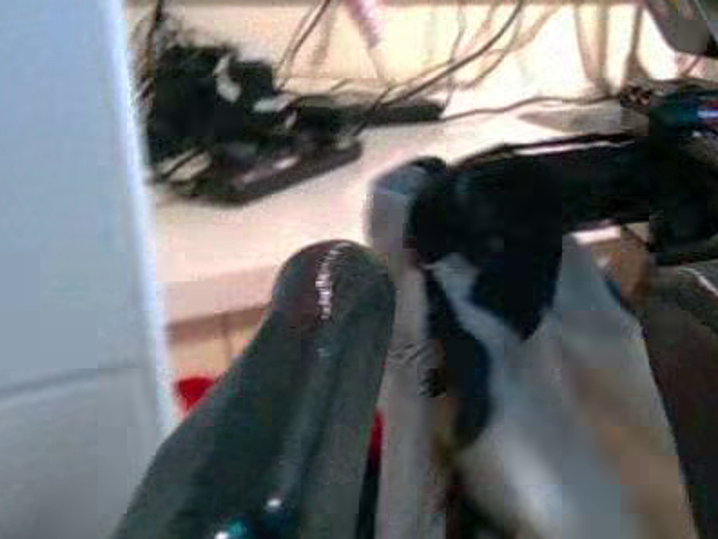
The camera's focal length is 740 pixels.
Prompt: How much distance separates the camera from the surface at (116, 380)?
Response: Looks like 33.2 cm.

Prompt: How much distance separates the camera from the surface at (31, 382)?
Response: Looks like 31.6 cm.

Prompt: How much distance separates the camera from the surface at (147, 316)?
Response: Looks like 32.9 cm.

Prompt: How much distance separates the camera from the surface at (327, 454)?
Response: Looks like 6.8 cm.

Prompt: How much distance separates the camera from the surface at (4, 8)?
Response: Looks like 26.5 cm.

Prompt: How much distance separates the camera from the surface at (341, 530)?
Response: Looks like 7.2 cm.

